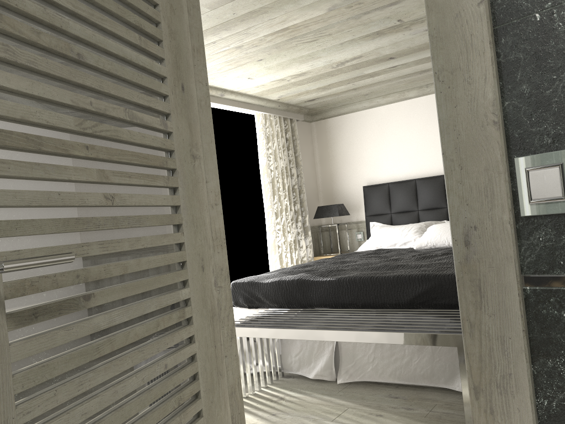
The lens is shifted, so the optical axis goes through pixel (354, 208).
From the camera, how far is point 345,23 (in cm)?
389

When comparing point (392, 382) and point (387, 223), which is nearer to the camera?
point (392, 382)

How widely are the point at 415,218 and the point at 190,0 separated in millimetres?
4689

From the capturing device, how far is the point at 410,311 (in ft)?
10.6

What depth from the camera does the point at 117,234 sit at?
140 centimetres

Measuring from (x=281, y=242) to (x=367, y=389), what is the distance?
3.08 meters

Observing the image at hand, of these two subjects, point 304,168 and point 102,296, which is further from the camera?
point 304,168

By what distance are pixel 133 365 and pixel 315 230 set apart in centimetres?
571

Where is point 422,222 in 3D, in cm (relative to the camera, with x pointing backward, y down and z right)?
(-600, 18, 85)

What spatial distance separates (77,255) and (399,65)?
177 inches

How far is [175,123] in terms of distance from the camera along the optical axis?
174 cm

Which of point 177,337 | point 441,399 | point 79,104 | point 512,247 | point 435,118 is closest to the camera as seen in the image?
point 512,247

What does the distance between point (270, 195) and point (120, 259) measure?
4.73 m

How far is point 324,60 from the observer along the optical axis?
4757mm

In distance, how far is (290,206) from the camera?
6.46m

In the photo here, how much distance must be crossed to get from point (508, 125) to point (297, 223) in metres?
5.62

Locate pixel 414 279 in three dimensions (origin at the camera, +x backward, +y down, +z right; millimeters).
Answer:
(-3363, 493, 413)

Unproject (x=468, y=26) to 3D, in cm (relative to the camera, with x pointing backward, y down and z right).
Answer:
(-109, -41, 26)

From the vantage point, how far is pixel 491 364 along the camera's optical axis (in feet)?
3.62

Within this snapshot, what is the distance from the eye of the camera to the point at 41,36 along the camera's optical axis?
1.17 meters

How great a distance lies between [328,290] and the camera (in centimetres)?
373

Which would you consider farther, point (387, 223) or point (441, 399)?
point (387, 223)

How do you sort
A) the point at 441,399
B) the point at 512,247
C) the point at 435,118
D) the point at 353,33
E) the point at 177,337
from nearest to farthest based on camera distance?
the point at 512,247, the point at 177,337, the point at 441,399, the point at 353,33, the point at 435,118
